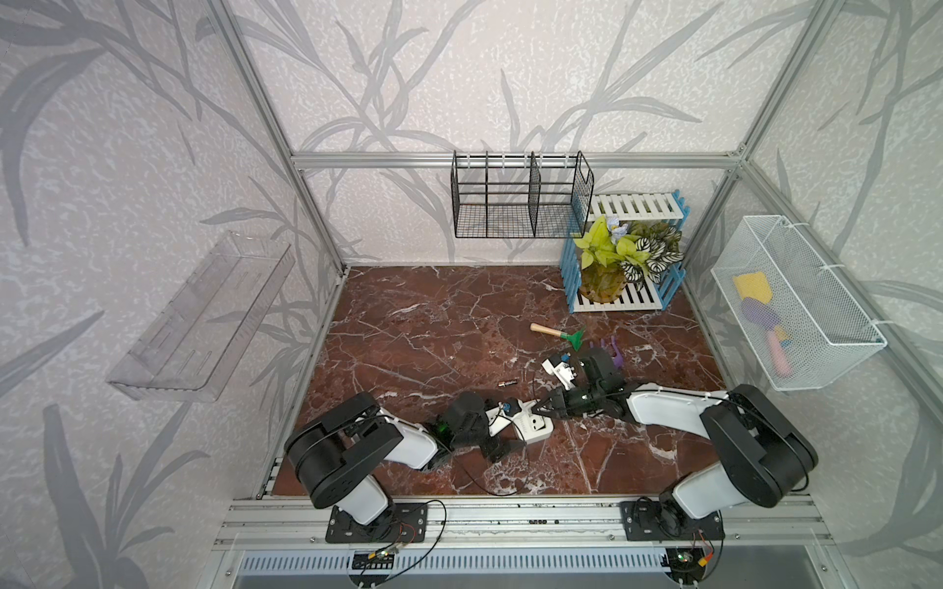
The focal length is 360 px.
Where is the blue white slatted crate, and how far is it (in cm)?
(654, 293), 113.4 cm
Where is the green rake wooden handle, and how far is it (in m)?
(575, 337), 1.045 m
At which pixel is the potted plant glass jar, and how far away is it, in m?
(619, 255), 0.917 m
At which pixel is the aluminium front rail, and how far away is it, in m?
(454, 522), 0.766 m
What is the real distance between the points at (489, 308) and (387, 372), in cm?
35.2
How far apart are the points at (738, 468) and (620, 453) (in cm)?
40.9
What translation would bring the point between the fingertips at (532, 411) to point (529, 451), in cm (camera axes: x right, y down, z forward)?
-0.7, 9.3, -0.3
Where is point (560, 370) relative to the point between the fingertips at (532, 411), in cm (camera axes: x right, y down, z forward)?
6.4, -9.7, -1.1
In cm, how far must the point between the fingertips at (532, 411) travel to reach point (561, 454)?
11.9
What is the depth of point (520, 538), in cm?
74.2
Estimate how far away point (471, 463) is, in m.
0.829
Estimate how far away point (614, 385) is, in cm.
73.4
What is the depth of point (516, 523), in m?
0.761
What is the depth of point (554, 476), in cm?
81.2
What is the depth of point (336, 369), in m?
0.983
